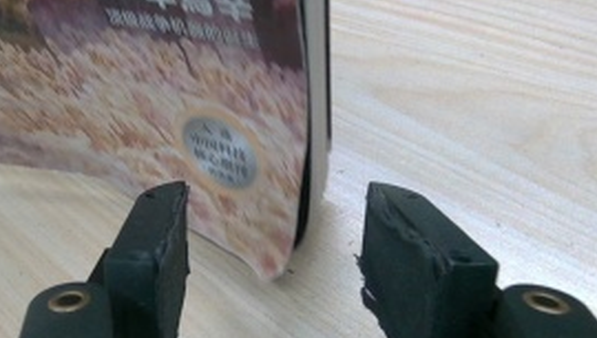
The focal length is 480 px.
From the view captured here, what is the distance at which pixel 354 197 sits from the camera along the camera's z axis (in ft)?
0.584

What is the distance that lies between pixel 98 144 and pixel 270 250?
0.232ft

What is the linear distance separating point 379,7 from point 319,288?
15.0 cm

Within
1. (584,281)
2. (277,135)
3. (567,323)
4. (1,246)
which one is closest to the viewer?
(567,323)

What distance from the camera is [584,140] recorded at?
0.607 ft

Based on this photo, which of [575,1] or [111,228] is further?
[575,1]

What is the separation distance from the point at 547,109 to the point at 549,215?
0.048 meters

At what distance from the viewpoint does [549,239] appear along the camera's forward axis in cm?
16.2

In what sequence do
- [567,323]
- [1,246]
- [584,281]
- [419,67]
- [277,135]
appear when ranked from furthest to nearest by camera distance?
[419,67], [1,246], [584,281], [277,135], [567,323]

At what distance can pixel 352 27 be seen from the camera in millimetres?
238

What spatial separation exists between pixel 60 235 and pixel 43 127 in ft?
0.146

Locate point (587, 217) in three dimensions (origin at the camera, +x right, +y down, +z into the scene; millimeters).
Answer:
(91, 16, 166)

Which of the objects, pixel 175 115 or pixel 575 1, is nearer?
pixel 175 115

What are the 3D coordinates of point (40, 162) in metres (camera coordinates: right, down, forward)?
(-0.105, -0.003, 0.184)

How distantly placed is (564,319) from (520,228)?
0.341ft

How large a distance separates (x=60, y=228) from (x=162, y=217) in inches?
4.84

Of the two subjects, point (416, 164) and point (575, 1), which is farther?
point (575, 1)

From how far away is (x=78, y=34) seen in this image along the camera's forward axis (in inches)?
4.89

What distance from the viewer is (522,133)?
18.9 centimetres

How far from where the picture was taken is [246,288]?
16.0 cm

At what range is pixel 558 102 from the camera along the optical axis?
197 millimetres

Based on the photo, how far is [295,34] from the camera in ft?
0.324

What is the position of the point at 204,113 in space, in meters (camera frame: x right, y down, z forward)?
(-0.025, -0.015, 0.125)
